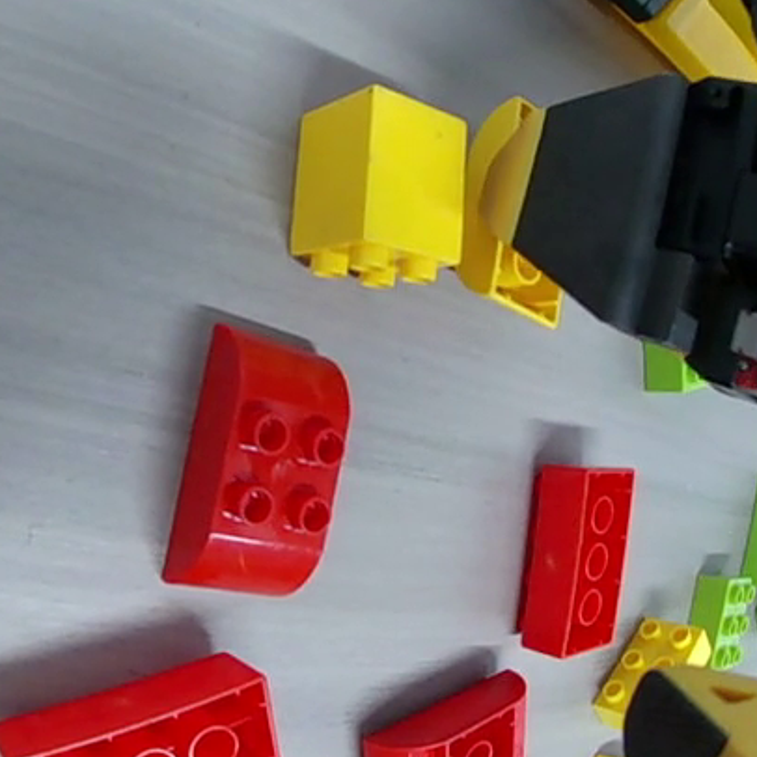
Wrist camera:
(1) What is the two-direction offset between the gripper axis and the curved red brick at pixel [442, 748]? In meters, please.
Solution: It's 0.050 m to the right and 0.111 m down.
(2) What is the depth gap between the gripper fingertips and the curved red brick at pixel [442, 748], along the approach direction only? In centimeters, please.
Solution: About 7.2 cm.
